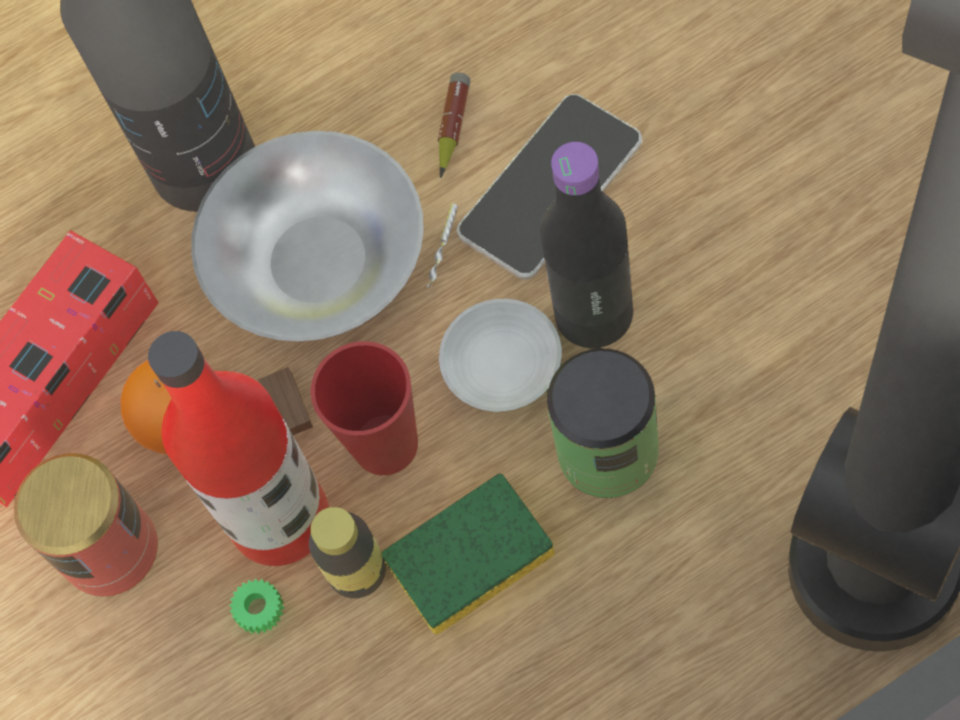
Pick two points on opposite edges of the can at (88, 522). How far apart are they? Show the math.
Physical size ≈ 7.1 cm
Edge pixels: (49, 562), (123, 488)
Size in pixels = √((123 − 49)² + (562 − 488)²) = 105 px
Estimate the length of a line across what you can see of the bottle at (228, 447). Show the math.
Physical size ≈ 7.3 cm
Edge pixels: (183, 475), (281, 416)
Size in pixels = √((281 − 183)² + (475 − 416)²) = 114 px
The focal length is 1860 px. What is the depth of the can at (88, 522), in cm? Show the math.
Depth = focal length × physical size / size in pixels = 1860 × 7.1 / 105 = 125.8 cm
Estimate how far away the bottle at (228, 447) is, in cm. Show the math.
Depth = focal length × physical size / size in pixels = 1860 × 7.3 / 114 = 119.1 cm
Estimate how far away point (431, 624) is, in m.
1.301
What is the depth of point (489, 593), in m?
1.316
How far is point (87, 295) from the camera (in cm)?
139.1
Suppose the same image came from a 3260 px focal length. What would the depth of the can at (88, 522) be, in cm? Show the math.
Depth = focal length × physical size / size in pixels = 3260 × 7.1 / 105 = 220.4 cm
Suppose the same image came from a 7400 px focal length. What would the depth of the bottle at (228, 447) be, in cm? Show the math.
Depth = focal length × physical size / size in pixels = 7400 × 7.3 / 114 = 473.9 cm
